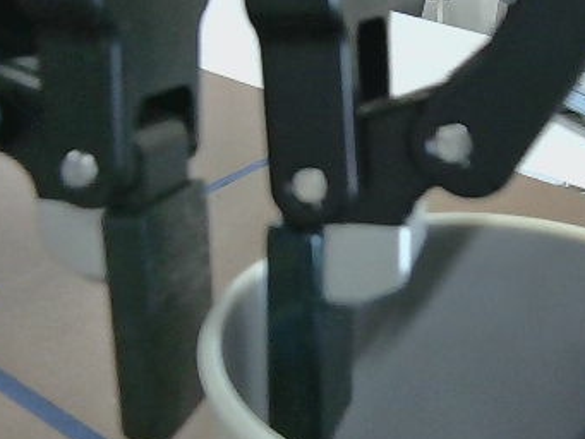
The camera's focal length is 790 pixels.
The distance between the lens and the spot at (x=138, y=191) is 4.7 inches.
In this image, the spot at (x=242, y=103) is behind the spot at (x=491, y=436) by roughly 23.5 inches.
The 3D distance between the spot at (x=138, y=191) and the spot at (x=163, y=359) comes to 1.1 inches.
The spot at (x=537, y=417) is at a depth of 6.1 inches.
